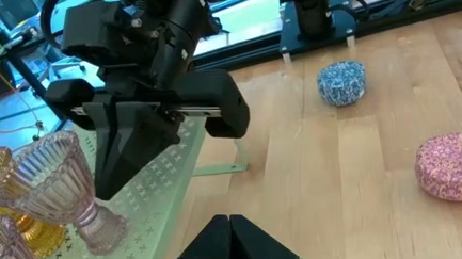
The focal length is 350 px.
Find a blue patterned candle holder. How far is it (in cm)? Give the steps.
Location: (341, 79)
Edges: (318, 86), (365, 80)
Size in the image = √((365 - 318)² + (86 - 80)²) = 47 px
True size ≈ 6.1 cm
Depth = focal length · true size / size in the image = 350 · 6.1 / 47 = 45.4 cm
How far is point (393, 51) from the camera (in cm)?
52.5
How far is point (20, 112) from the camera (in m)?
3.522
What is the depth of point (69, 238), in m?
0.317
